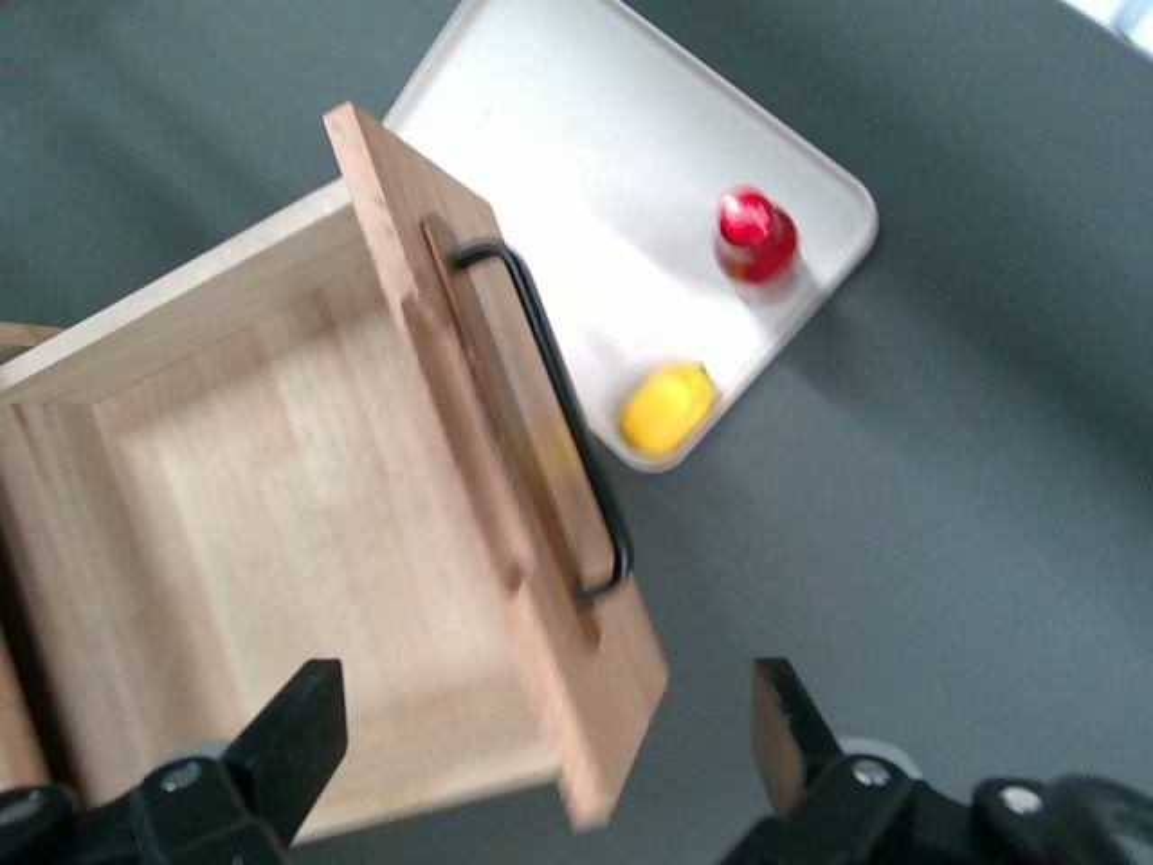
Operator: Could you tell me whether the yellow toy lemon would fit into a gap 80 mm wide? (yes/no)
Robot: yes
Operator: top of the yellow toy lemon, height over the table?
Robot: 42 mm
